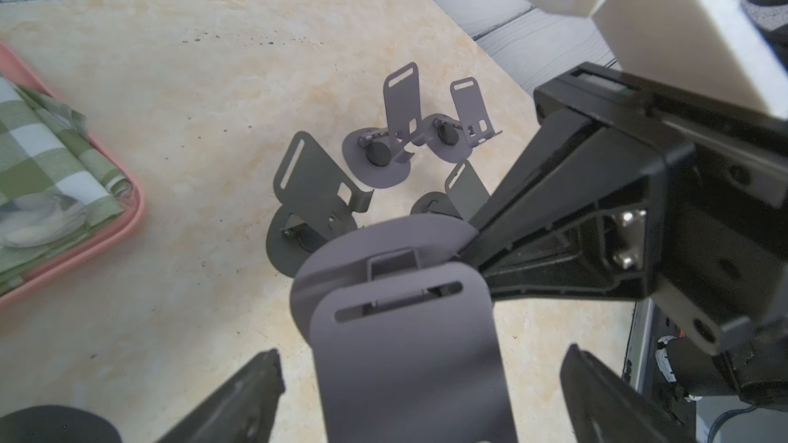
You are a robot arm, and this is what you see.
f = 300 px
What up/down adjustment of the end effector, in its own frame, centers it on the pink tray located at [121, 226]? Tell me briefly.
Move 4 cm down.
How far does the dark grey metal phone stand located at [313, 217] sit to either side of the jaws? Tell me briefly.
About 7 cm to the left.
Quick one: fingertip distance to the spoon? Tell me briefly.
26 cm away.
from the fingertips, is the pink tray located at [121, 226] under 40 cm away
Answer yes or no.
Yes
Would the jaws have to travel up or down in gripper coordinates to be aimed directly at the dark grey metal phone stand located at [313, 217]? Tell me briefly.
It's down in the gripper's frame.
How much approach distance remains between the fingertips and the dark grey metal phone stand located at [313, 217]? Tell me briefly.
13 cm or so.
